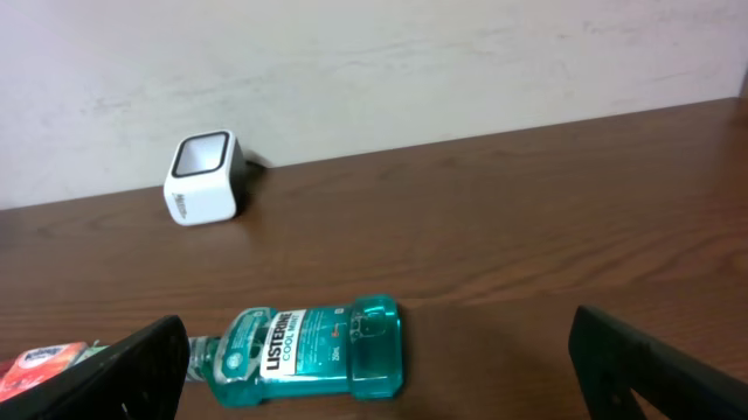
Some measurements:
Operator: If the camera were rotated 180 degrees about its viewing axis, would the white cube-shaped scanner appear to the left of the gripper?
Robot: no
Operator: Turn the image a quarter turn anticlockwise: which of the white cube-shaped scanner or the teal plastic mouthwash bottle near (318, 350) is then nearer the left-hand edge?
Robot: the white cube-shaped scanner
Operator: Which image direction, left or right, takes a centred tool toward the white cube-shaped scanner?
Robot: left
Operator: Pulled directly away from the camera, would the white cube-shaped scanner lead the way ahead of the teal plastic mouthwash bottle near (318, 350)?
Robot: yes
